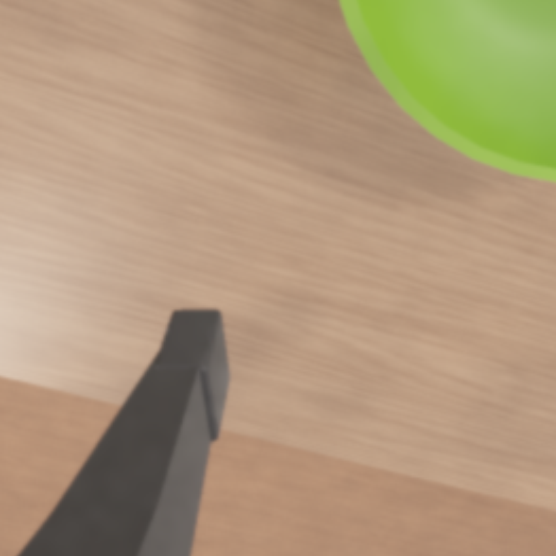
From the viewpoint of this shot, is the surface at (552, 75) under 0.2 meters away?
Yes
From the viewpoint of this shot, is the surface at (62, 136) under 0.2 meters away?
Yes
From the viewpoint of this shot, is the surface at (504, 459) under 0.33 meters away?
Yes
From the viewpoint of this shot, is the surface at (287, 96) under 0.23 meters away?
Yes
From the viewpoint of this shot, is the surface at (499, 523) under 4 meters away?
Yes
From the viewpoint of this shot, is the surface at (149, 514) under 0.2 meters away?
Yes
